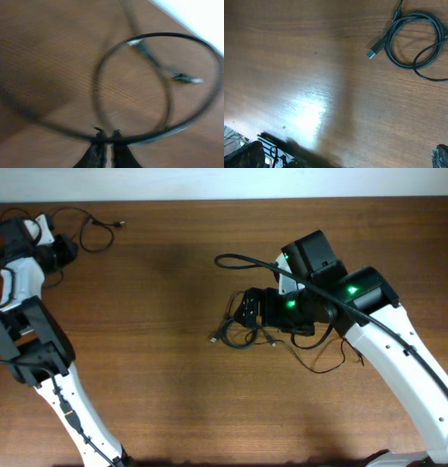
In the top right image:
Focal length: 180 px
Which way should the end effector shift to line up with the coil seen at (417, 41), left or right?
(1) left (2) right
2
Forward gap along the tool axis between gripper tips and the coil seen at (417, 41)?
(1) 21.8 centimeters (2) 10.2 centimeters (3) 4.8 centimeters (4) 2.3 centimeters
1
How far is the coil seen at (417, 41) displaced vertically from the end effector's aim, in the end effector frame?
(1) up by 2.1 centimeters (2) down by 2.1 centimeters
1
